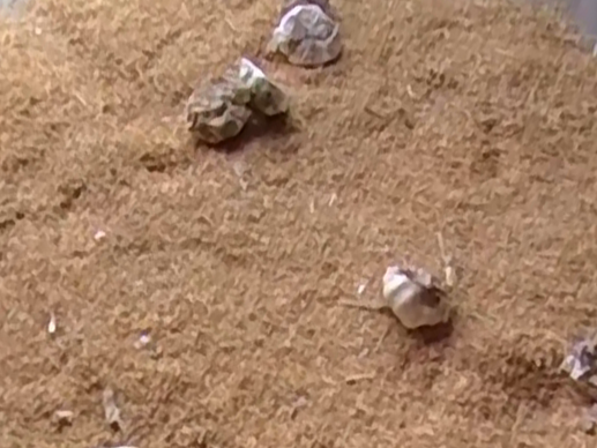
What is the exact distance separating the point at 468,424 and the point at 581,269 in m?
0.224

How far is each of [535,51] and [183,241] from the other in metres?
0.534

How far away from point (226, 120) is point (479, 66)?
335mm

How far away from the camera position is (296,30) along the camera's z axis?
100.5cm

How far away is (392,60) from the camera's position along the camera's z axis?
103.9 centimetres

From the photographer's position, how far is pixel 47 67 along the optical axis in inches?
40.27

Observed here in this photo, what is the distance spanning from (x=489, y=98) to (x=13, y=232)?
1.828 ft

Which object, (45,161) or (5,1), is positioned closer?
(45,161)

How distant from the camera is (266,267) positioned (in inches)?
33.44

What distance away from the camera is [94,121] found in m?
0.958

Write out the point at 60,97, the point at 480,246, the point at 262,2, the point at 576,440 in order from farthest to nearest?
1. the point at 262,2
2. the point at 60,97
3. the point at 480,246
4. the point at 576,440

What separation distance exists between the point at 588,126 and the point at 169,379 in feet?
1.936

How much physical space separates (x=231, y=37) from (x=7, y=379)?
506mm

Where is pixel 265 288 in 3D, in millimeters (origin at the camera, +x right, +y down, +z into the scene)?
(-33, 63, 835)

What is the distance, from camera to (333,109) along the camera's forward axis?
0.982 metres

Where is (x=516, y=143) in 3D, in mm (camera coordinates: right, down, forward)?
(251, -92, 979)

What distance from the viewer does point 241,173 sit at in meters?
0.917

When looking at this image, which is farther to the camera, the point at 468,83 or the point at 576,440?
the point at 468,83

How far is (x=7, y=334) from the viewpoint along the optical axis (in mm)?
787

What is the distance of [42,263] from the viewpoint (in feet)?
2.705

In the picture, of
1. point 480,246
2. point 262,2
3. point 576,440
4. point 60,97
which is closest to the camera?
point 576,440

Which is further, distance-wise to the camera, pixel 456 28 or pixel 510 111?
pixel 456 28

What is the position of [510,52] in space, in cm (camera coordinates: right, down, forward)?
(26.9, -21.7, 107.9)
